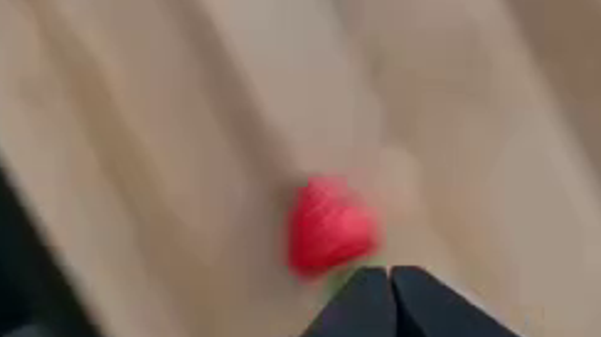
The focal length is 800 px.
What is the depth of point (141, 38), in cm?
27.7
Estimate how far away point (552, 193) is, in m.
0.276
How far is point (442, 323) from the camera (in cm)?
8.5
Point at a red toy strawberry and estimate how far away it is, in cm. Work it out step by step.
Pixel: (333, 227)
Endpoints: (289, 227), (378, 227)
Span in pixels = 378 - 289 = 89 px
True span ≈ 2.9 cm
Distance = focal length * true span / span in pixels = 800 * 2.9 / 89 = 26.1 cm
